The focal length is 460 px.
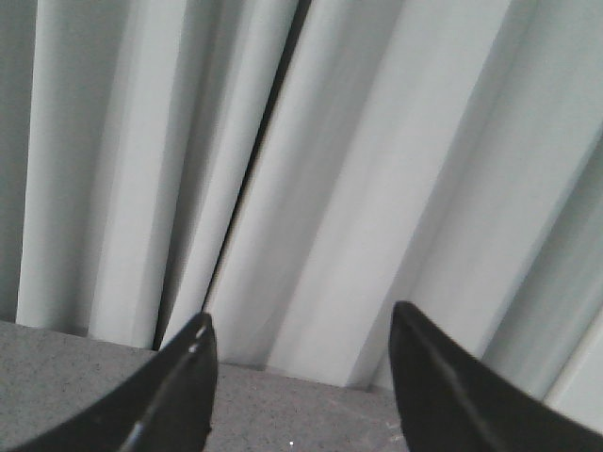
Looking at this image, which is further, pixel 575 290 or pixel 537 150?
pixel 575 290

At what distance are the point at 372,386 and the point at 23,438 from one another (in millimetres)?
471

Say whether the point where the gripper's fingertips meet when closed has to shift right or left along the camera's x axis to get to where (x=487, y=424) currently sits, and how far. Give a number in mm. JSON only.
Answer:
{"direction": "right", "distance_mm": 23}

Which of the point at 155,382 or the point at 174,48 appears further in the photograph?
the point at 174,48

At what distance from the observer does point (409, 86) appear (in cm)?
54.9

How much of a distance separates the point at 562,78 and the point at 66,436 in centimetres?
62.2

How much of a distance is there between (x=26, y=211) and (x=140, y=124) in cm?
18.0

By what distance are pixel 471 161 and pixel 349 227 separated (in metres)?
0.180

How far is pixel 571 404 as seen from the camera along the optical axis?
703 mm

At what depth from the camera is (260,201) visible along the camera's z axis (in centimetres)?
58.1

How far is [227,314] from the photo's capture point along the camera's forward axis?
643 millimetres

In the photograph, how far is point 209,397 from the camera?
101mm

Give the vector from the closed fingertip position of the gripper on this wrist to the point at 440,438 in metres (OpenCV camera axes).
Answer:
(0.021, 0.007, -0.036)

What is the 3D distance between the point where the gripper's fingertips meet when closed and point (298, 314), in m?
0.587

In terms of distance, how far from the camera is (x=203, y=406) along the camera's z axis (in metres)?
0.096

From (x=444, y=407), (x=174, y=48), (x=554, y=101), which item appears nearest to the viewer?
(x=444, y=407)

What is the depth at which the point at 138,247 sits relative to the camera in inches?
23.43

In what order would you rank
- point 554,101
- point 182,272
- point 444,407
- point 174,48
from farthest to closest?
point 182,272, point 554,101, point 174,48, point 444,407

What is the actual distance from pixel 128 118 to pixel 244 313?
30.2 centimetres

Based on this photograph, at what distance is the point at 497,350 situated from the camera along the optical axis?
72.5 cm

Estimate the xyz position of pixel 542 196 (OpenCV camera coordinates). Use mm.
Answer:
(307, -24, 590)

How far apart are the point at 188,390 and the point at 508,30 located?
0.544 m

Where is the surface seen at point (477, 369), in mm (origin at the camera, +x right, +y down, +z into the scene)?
(31, 27, 81)

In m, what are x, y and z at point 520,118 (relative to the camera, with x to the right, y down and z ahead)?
(0.274, -0.120, 0.577)

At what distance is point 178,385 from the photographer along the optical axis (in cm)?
8.1

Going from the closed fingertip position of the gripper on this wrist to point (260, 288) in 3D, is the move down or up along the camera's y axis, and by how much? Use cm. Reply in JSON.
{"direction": "down", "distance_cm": 7.1}

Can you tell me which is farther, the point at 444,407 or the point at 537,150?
the point at 537,150
